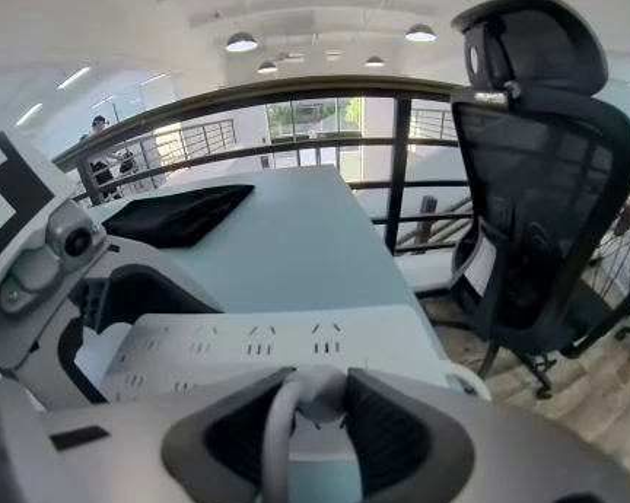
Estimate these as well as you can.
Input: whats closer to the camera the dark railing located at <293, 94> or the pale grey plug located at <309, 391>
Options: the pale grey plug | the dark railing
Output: the pale grey plug
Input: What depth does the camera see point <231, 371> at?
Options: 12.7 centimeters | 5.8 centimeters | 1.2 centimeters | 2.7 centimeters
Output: 12.7 centimeters
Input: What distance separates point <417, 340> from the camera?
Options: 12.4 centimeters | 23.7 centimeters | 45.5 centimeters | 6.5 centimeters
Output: 12.4 centimeters
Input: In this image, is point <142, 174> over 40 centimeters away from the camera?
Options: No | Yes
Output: Yes
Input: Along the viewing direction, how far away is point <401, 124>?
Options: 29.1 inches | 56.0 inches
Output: 29.1 inches
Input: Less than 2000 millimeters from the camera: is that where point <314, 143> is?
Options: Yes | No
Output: Yes
